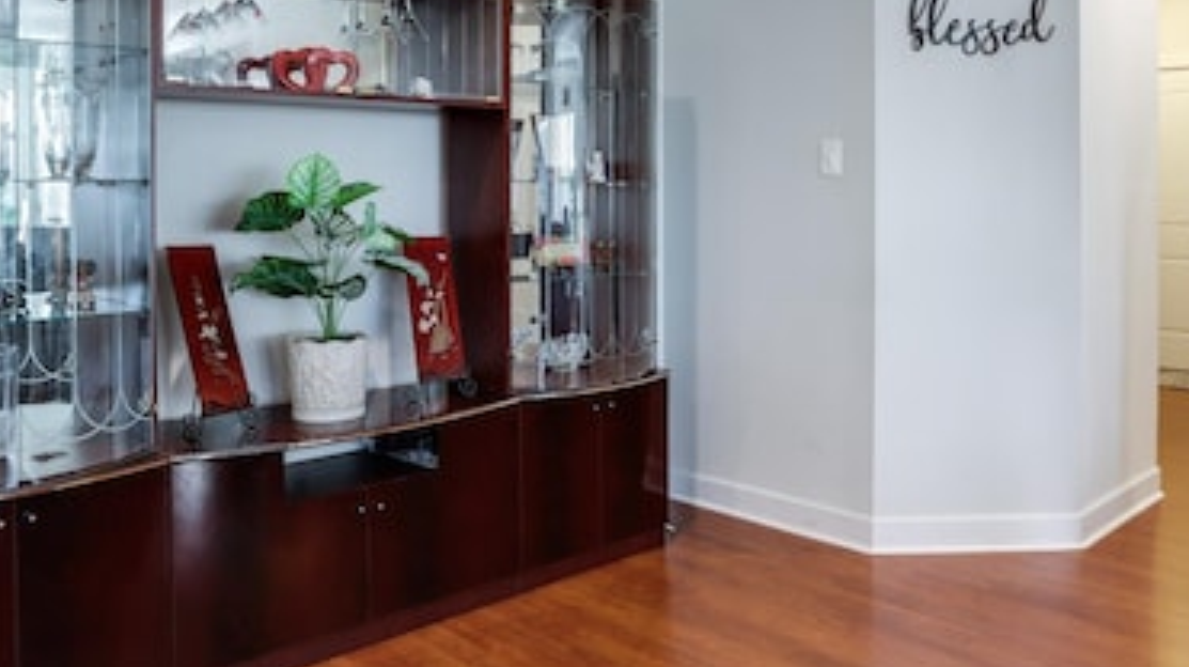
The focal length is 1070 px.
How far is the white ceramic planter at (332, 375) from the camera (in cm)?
304.1
